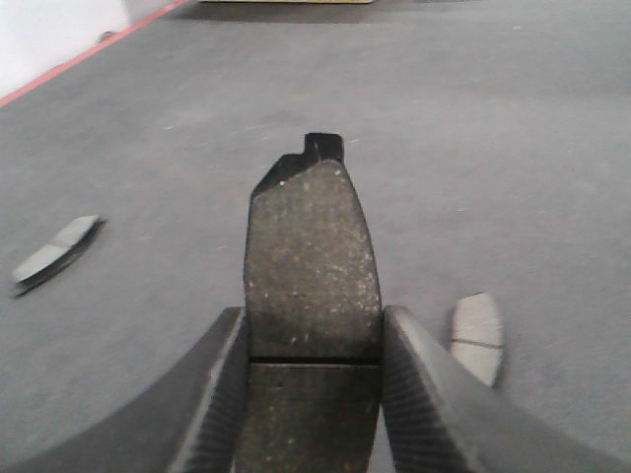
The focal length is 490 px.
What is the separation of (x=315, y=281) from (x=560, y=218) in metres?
0.41

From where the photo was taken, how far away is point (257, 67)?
0.85 meters

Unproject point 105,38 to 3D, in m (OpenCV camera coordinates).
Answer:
(-0.471, -0.413, 1.115)

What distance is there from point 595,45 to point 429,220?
19.16 inches

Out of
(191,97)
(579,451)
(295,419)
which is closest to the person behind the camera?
(579,451)

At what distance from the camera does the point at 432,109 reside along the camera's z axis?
65.2 cm

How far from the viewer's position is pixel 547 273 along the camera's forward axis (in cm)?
40.9

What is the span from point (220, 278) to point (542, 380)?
0.28 metres

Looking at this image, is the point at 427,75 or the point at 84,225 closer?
the point at 84,225

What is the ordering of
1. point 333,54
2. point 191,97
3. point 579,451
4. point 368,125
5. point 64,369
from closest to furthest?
point 579,451 → point 64,369 → point 368,125 → point 191,97 → point 333,54

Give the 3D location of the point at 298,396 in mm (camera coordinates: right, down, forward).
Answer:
(-4, 43, 118)

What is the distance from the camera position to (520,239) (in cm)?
44.3

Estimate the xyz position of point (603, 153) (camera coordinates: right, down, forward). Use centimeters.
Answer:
(31.3, -7.3, 52.8)

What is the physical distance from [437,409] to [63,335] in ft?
1.42

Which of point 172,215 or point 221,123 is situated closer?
point 172,215

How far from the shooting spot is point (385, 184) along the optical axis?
536 millimetres

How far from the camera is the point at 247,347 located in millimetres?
117

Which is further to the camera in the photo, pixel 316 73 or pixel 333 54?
pixel 333 54

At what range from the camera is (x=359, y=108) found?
68.1cm

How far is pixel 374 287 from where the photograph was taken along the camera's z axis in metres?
0.12

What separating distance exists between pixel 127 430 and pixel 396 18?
0.99 meters

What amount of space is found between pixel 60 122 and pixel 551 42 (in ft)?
2.57

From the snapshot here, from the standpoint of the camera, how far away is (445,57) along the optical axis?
2.552ft
